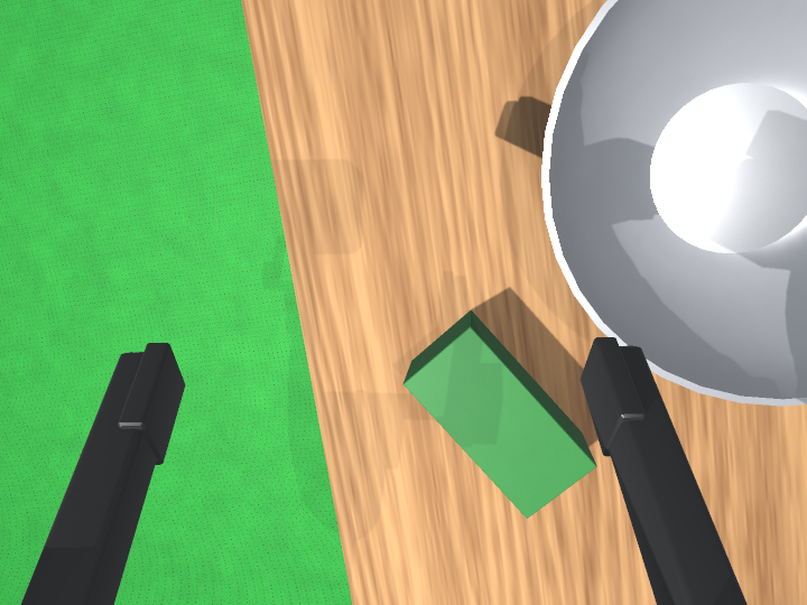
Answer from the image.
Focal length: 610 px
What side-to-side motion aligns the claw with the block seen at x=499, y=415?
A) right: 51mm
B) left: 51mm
A
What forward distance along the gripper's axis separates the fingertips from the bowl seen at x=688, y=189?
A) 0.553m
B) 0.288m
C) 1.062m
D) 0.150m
D
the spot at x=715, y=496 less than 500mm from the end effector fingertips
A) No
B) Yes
B
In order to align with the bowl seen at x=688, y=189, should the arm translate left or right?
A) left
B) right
B
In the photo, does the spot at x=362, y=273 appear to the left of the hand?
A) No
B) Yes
B
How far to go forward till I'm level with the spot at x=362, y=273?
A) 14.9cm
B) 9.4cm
A
